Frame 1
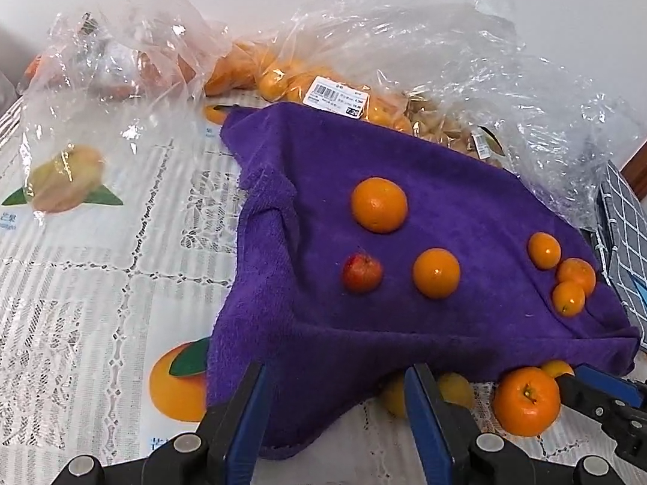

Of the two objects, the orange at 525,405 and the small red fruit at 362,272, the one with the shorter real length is the small red fruit.
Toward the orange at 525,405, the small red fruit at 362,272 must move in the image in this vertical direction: down.
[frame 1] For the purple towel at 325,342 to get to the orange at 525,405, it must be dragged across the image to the right.
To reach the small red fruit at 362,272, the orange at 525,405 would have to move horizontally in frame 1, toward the left.
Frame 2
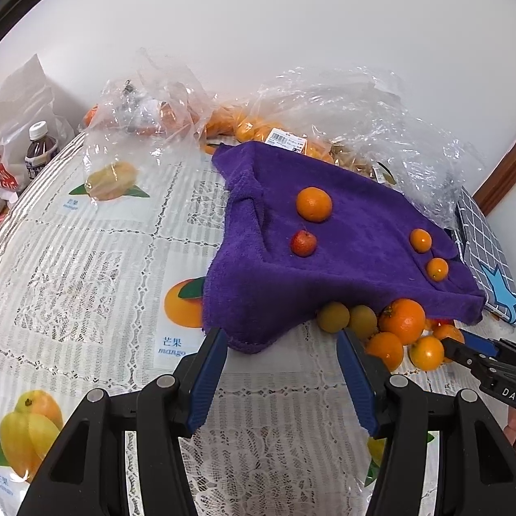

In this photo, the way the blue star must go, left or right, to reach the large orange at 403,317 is left.
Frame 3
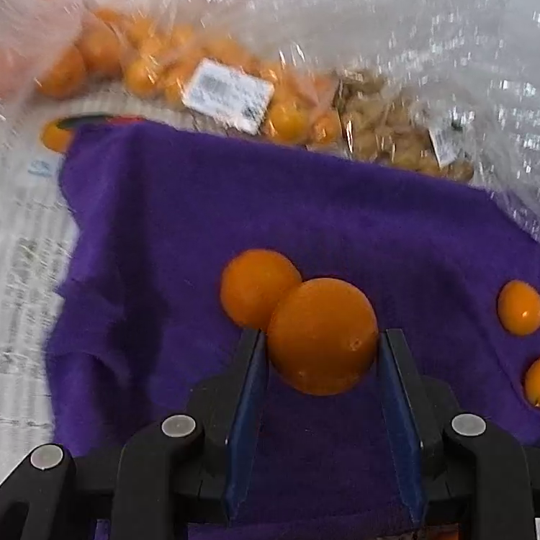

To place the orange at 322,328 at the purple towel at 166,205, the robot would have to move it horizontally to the left in the image.
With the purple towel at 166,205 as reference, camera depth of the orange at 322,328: closer.
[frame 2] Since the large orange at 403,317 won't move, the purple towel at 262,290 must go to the right in the image to meet it.
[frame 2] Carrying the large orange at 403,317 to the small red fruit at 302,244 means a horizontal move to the left in the frame.
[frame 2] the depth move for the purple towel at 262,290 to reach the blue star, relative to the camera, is farther
